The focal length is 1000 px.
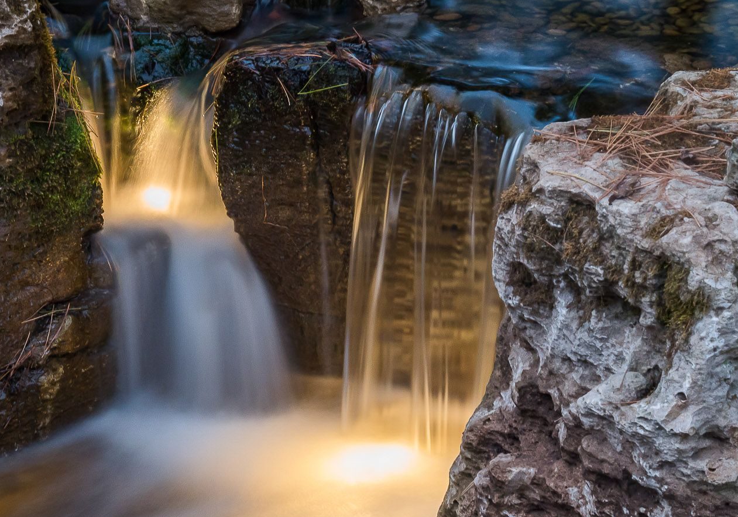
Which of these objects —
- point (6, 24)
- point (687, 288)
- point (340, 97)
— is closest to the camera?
point (687, 288)

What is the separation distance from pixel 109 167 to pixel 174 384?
3.78 feet

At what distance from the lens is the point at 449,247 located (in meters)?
4.28

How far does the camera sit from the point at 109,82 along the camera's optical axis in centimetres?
494

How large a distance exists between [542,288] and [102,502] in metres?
2.30

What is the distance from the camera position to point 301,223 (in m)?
4.50

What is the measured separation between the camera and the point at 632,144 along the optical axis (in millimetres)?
2641

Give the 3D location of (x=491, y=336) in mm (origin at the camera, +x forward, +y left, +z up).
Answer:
(4234, -514, -328)

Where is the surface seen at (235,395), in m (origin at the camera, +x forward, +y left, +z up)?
(4.64, 0.62, -0.64)

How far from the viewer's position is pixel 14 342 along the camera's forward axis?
4.11 meters

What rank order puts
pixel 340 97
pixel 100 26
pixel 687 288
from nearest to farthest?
pixel 687 288
pixel 340 97
pixel 100 26

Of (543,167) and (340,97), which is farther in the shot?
(340,97)

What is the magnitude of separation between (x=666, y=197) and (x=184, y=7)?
11.1 feet

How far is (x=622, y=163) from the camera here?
101 inches

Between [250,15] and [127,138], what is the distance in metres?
1.04

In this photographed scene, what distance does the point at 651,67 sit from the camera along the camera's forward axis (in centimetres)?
484

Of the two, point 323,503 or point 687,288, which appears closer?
point 687,288

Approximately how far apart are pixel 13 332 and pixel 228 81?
142cm

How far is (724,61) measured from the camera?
4908 mm

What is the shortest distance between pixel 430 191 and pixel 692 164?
175cm

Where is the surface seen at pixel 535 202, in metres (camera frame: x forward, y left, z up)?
(2.51, -0.42, 0.14)

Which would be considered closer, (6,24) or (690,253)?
(690,253)

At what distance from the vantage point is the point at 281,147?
438cm
